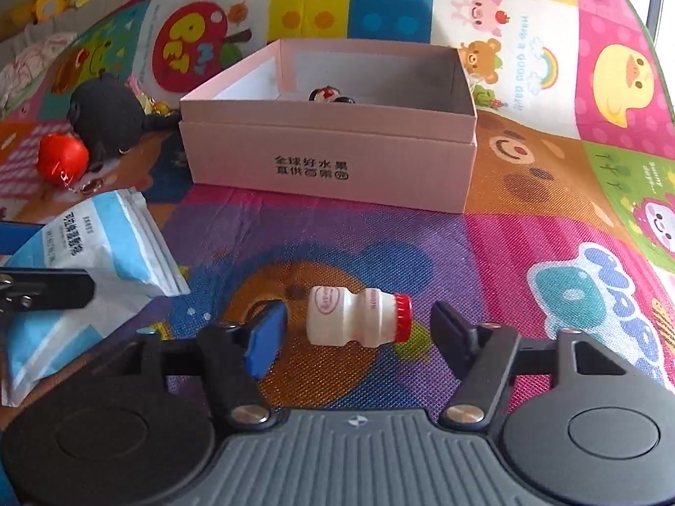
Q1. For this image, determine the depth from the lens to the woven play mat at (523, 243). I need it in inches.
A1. Roughly 8.2 in.

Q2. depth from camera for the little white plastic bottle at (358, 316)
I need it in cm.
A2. About 14.4 cm.

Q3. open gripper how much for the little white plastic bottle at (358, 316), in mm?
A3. Looks like 22 mm.

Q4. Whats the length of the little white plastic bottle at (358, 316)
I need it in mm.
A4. around 42 mm

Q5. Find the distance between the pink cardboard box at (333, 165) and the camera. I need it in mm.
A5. Approximately 224 mm.

